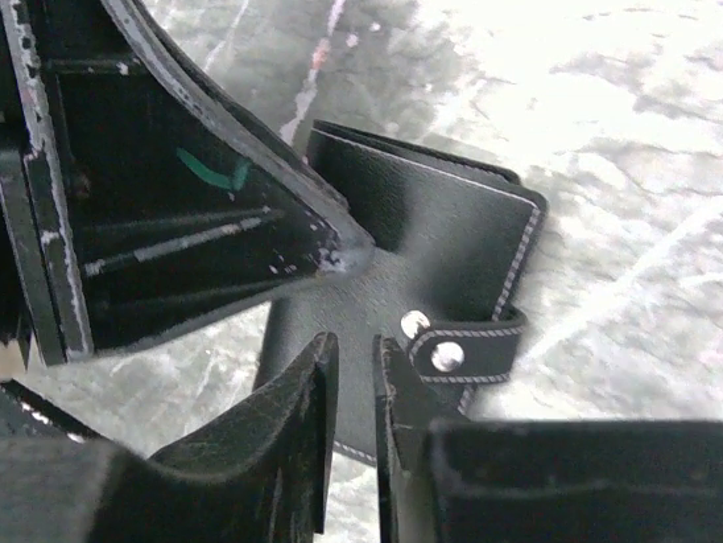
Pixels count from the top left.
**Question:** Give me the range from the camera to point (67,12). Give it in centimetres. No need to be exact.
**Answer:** 10

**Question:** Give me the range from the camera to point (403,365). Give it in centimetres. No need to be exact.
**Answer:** 12

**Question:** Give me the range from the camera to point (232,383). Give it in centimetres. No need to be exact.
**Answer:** 23

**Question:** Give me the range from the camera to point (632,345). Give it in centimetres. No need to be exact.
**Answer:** 18

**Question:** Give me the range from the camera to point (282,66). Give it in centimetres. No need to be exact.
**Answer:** 20

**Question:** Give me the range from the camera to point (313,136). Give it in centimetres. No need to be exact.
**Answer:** 19

